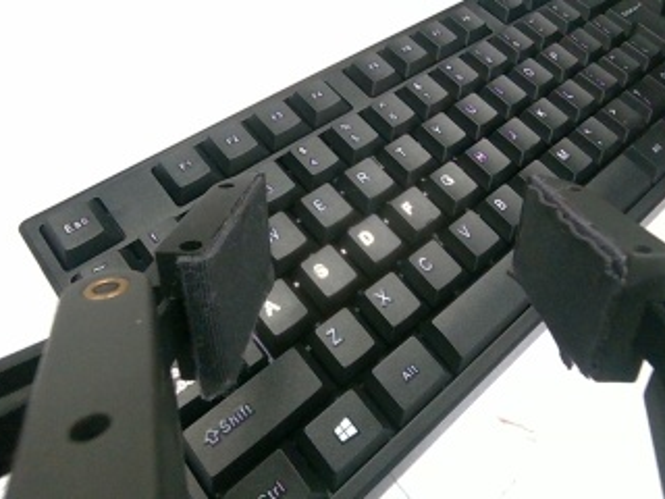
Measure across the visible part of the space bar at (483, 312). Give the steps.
Physical size: about 1.6 cm
Opposite edges: (464, 291), (500, 331)
Size in the image = sqrt((500 - 464)^2 + (331 - 291)^2) = 54 px
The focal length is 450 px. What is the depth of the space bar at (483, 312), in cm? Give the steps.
Distance from the camera = focal length * physical size / size in the image = 450 * 1.6 / 54 = 13.3 cm
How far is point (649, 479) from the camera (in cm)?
13.7
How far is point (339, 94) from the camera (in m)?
0.18
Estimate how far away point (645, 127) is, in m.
0.19
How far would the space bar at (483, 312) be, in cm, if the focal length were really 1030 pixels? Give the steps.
Distance from the camera = focal length * physical size / size in the image = 1030 * 1.6 / 54 = 30.5 cm
